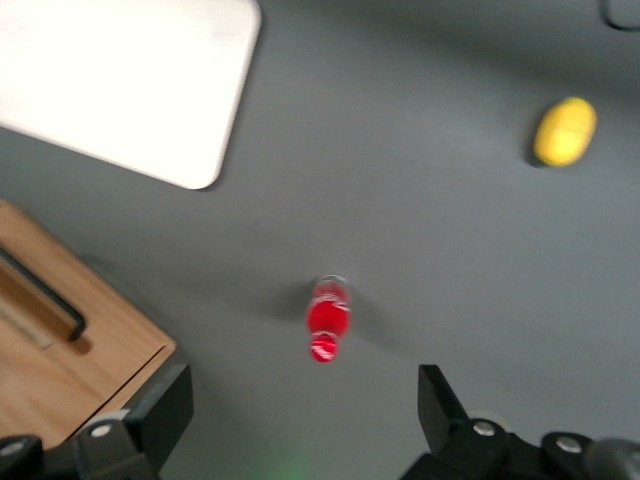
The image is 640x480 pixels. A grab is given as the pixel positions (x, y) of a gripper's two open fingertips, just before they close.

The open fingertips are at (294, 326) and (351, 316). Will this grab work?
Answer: No

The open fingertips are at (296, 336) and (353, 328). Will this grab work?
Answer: Yes

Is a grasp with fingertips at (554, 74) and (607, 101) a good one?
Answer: No

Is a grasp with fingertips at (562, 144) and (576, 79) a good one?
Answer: No

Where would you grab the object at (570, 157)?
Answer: [[529, 126], [590, 137]]

